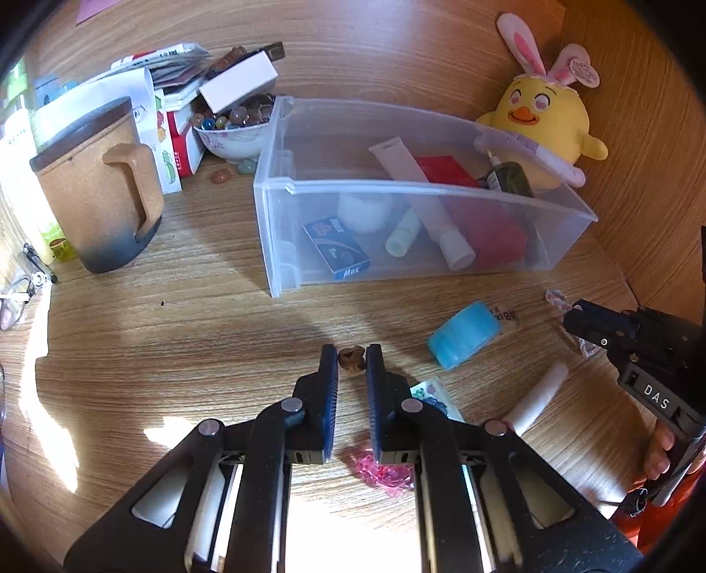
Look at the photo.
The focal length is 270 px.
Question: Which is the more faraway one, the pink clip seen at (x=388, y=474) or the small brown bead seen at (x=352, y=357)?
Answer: small brown bead

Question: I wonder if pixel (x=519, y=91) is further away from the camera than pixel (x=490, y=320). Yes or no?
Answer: Yes

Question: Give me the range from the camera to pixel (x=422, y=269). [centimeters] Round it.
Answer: 18

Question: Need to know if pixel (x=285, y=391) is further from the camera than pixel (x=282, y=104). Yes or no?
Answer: No

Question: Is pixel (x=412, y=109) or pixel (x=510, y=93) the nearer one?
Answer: pixel (x=412, y=109)

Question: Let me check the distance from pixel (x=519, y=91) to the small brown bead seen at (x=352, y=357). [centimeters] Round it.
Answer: 39

